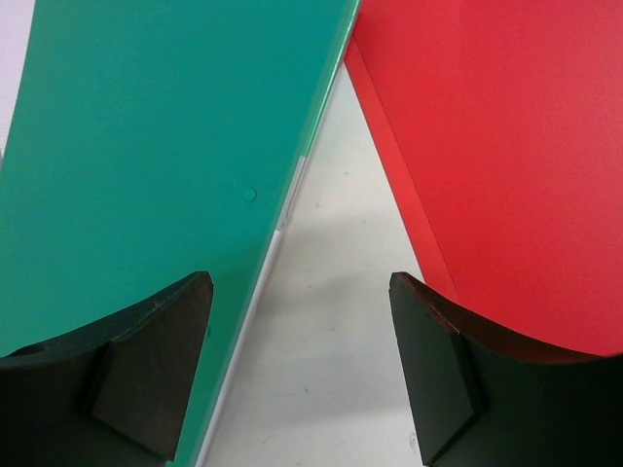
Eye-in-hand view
For someone standing behind the camera and facing the same way, is the green plastic folder seen at <167, 114> to their left or right of the red plastic folder seen at <492, 99>? Answer in JSON.
=> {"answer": "left"}
Tap the green plastic folder seen at <167, 114> on its side nearest the red plastic folder seen at <492, 99>. Does it scoot left or right as the camera sees it? Answer in JSON.
=> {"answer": "left"}
